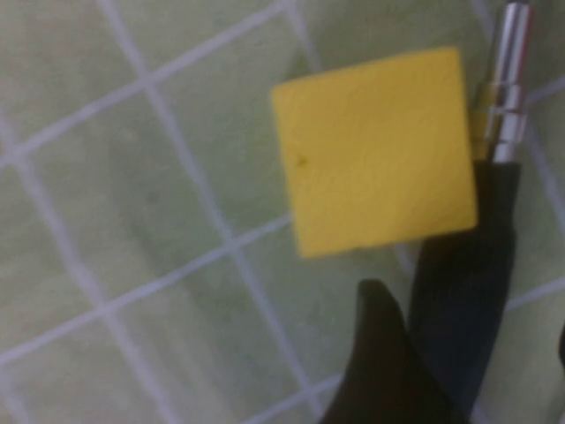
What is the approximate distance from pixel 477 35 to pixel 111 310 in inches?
4.67

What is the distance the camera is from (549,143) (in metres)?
0.133

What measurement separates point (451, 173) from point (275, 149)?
50 millimetres

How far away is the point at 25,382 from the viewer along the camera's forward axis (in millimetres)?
155

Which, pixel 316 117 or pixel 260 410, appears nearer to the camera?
pixel 316 117

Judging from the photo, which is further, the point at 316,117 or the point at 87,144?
the point at 87,144

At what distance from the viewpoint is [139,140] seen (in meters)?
0.138

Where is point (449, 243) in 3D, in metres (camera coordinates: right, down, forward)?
(0.041, 0.006, 0.124)

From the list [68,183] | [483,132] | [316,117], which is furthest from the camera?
[68,183]

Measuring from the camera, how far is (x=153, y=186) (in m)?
0.141

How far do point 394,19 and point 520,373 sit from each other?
10.0 centimetres

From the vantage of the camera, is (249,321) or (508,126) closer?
(508,126)

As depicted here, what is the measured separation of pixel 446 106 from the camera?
3.88 inches

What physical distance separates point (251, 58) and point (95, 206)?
0.057 meters

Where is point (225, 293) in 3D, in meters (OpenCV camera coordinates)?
(-0.014, 0.021, 0.146)

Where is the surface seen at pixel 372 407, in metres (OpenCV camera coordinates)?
(0.012, 0.024, 0.068)

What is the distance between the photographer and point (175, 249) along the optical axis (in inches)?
5.67

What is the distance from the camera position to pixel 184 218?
0.466ft

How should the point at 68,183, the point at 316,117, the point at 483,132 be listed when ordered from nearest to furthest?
the point at 316,117
the point at 483,132
the point at 68,183

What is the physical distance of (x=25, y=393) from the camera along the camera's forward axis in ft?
0.511

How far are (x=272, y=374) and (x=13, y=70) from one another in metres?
0.106

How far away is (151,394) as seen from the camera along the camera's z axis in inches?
6.03

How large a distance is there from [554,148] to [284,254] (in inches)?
2.87
